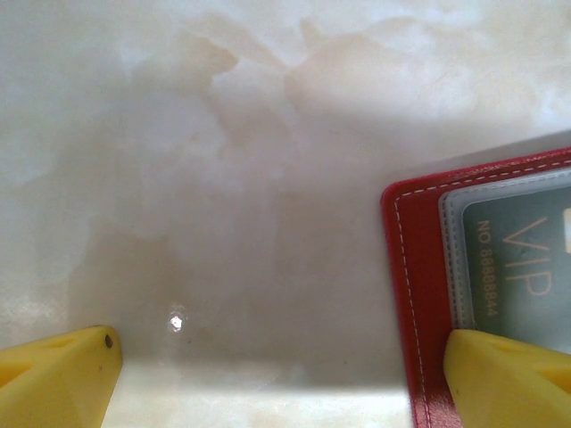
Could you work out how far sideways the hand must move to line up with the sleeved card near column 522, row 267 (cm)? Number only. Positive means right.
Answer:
+6.2
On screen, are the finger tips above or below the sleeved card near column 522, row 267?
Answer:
below
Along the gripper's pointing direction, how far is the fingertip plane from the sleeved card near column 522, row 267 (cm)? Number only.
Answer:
0.7
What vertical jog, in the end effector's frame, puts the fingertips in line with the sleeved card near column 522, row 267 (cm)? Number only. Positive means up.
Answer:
+2.0
